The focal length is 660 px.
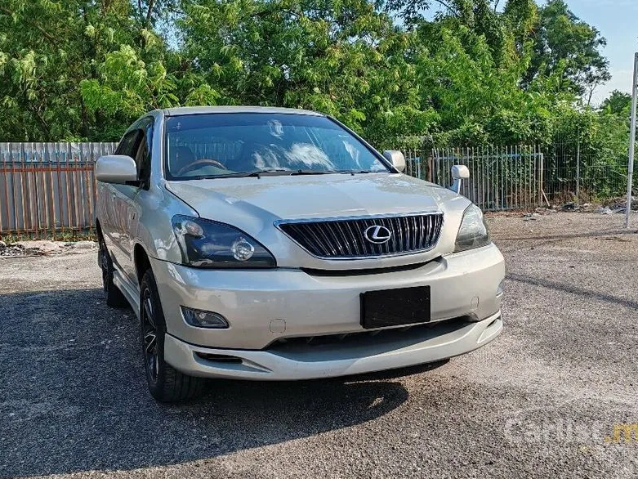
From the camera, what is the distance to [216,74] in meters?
16.4

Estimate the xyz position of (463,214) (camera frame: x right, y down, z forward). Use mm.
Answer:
(798, -137, 3654)

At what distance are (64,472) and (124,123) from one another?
15.0 m

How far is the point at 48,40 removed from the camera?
1755 cm

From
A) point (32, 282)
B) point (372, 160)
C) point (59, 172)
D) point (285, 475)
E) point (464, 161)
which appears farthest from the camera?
point (464, 161)

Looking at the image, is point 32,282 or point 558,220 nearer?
point 32,282

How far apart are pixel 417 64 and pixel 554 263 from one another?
13.5m

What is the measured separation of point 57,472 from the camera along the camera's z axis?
2.93 meters

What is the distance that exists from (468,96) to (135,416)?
1718 centimetres

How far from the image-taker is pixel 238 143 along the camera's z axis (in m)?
4.50

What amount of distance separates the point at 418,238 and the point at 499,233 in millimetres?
9112

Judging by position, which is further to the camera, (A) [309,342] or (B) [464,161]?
(B) [464,161]

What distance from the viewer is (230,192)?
12.0 feet

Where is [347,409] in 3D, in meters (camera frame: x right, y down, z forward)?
(0.16, 0.92, 3.59)

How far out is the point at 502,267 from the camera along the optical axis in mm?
3696

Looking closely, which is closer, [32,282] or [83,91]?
[32,282]

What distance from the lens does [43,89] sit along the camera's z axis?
17.3 meters

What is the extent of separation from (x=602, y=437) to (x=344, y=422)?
125 cm

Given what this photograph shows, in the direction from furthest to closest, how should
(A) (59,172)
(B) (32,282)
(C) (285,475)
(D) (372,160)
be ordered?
(A) (59,172)
(B) (32,282)
(D) (372,160)
(C) (285,475)

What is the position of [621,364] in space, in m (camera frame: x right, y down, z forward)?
(1.96, 0.81, 4.28)

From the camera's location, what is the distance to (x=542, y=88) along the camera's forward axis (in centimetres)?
2109

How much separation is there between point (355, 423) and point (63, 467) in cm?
142

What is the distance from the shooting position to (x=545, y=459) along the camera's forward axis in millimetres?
2949
